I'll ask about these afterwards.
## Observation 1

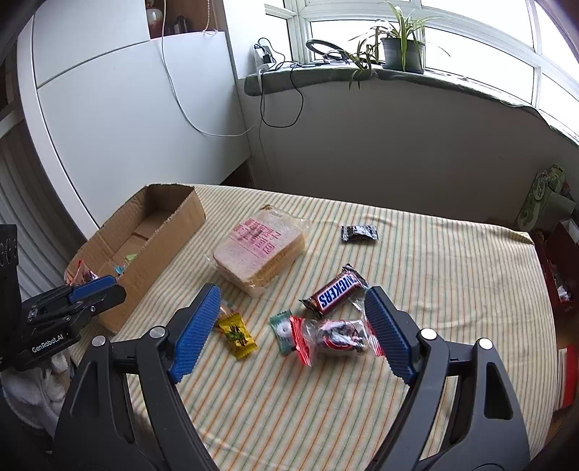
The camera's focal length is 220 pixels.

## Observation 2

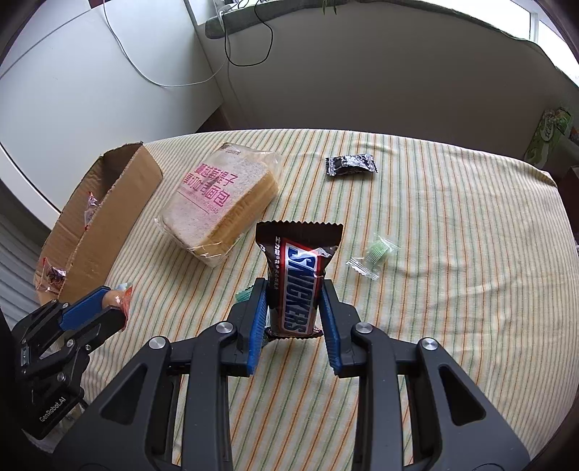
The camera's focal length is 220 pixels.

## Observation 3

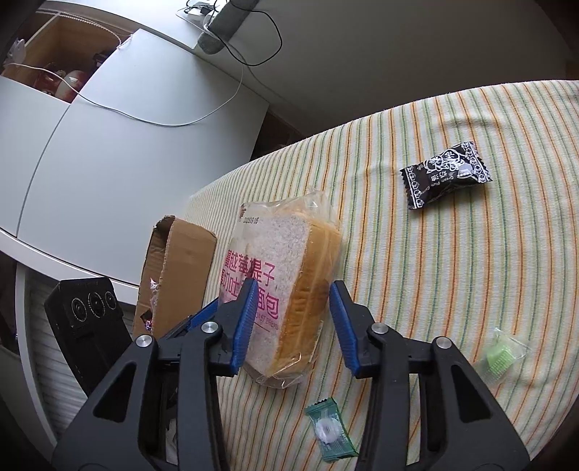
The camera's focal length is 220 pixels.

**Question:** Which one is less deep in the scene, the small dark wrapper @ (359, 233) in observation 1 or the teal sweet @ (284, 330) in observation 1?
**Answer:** The teal sweet.

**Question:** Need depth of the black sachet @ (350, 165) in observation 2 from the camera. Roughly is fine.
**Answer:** About 212 millimeters.

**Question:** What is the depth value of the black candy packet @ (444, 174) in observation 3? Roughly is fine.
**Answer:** About 95 millimeters.

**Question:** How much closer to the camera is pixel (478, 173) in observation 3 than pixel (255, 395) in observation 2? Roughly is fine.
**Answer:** 43 millimeters.

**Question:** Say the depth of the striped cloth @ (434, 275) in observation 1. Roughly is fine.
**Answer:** About 236 millimeters.

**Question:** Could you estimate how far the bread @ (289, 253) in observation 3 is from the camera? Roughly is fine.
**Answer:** About 113 millimeters.

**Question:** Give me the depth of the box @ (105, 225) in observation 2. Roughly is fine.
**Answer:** About 195 millimeters.

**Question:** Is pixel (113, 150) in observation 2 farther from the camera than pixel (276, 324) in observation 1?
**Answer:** Yes.

